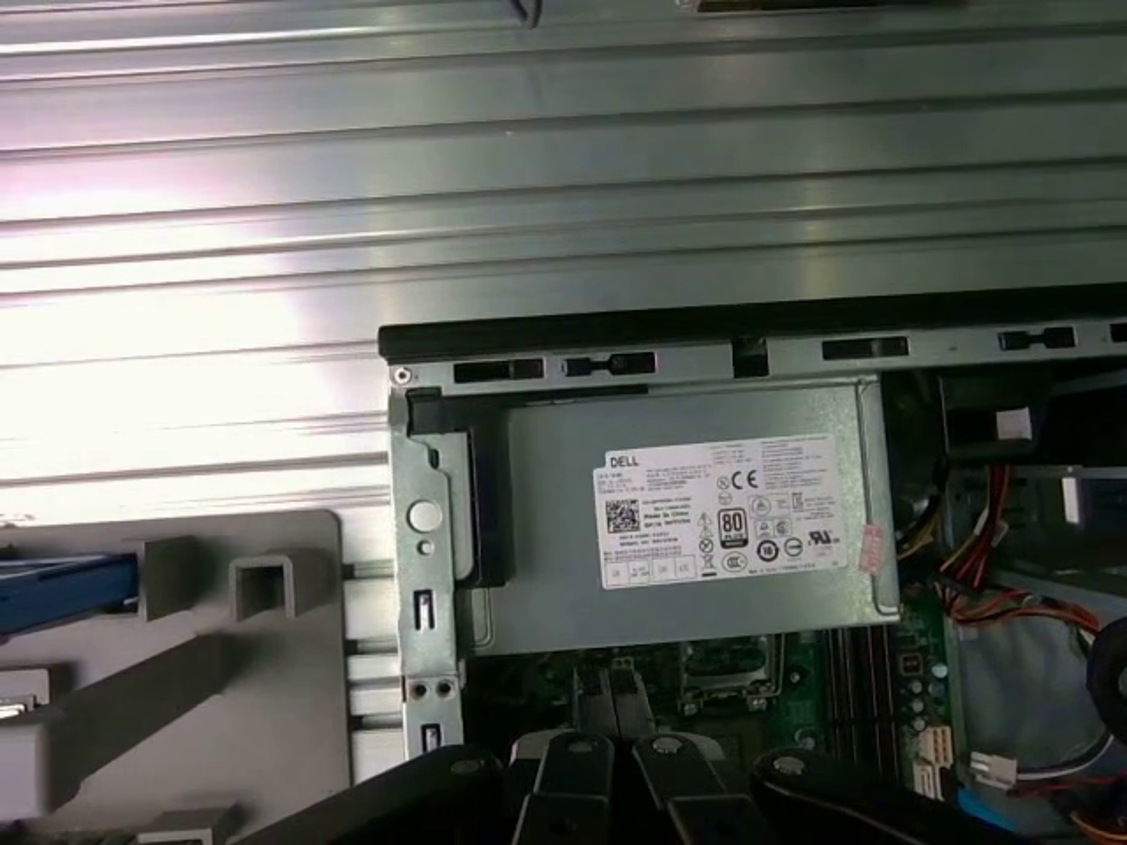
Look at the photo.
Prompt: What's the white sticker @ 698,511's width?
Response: Close to 42 millimeters.

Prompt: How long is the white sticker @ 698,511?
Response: It comes to about 76 millimeters.

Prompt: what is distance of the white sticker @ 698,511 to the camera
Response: The camera is 217 millimeters from the white sticker @ 698,511.

